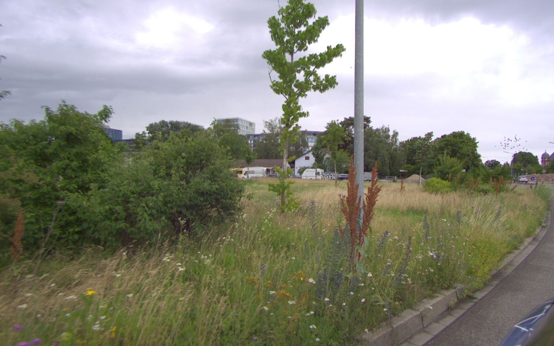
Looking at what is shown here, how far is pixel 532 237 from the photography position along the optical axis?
763 centimetres

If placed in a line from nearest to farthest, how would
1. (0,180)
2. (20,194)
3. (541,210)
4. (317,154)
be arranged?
(0,180) → (20,194) → (541,210) → (317,154)

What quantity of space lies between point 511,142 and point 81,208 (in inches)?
2009

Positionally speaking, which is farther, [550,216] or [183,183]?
[550,216]

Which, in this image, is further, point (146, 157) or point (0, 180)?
point (146, 157)

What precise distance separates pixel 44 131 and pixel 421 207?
10.6m

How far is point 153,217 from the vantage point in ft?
14.8

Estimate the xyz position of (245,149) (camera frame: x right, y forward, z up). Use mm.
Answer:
(-4812, 46379, 3359)

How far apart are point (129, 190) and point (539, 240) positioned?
8991 mm

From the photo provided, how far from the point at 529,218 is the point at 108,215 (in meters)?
10.2

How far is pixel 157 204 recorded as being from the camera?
4.34m

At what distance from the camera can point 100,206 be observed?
12.8 feet

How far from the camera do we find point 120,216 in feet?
13.4

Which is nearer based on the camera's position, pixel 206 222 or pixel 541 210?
pixel 206 222

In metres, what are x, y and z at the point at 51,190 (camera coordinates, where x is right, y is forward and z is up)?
(-3.19, 4.34, -0.24)

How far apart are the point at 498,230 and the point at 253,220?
209 inches

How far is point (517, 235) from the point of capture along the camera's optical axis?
7123mm

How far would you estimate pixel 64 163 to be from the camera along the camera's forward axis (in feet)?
14.7

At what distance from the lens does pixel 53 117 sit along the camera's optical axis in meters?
4.55

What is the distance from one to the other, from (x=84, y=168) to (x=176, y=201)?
5.41 ft

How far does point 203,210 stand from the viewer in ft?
19.1

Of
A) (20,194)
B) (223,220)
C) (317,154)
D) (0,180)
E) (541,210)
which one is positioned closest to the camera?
(0,180)

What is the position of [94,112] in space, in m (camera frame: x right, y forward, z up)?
(-3.25, 5.48, 1.03)
